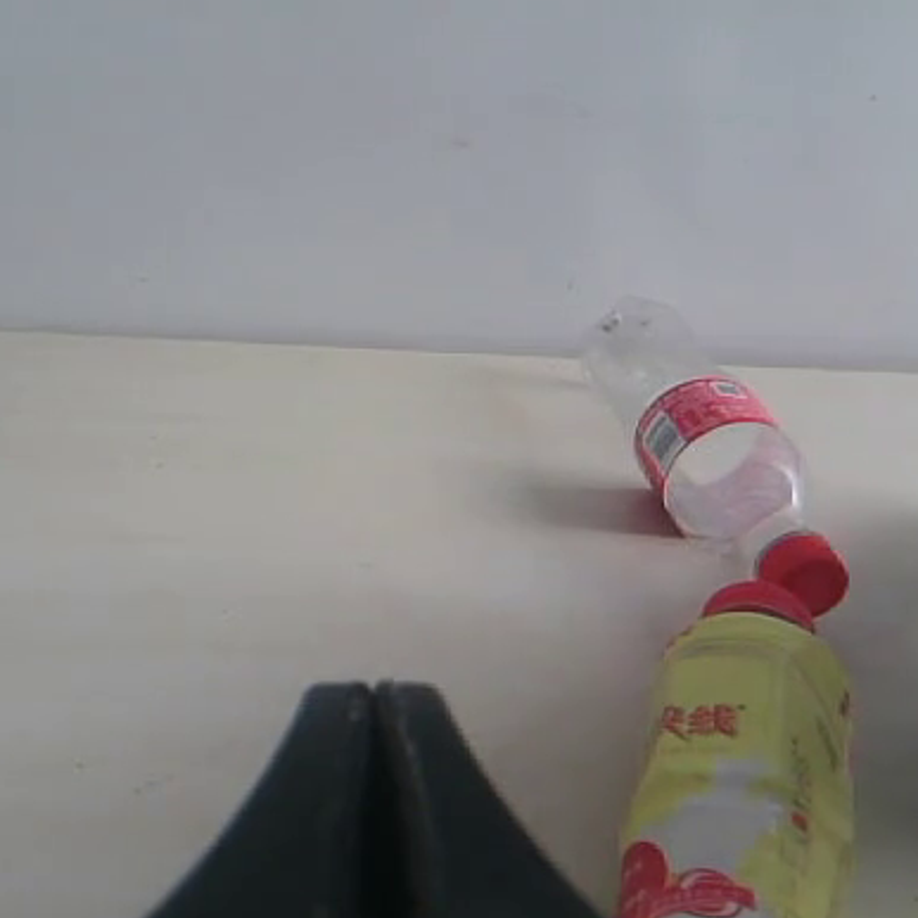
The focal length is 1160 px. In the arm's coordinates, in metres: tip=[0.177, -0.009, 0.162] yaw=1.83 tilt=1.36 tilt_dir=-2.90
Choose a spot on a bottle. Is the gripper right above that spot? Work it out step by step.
Bottle: at (741, 814)
Where the gripper would land: below the picture
Error right in the picture ≈ 0.109 m
Error up in the picture ≈ 0.127 m
Picture right, in the arm's axes = (cos(yaw), sin(yaw)) = (cos(1.83), sin(1.83)) = (-0.256, 0.967)
Picture up, in the arm's axes = (-sin(yaw), cos(yaw)) = (-0.967, -0.256)
Move = error right * picture right + error up * picture up = 0.109 * (-0.256, 0.967) + 0.127 * (-0.967, -0.256) = (-0.151, 0.073) m
Goal = tip + move = (0.177, -0.009) + (-0.151, 0.073) = (0.026, 0.064) m
Length of the move = sqrt((-0.151)^2 + 0.073^2) = 0.168 m
Lined up (within 0.02 m)? 0.168 >= 0.02, so no
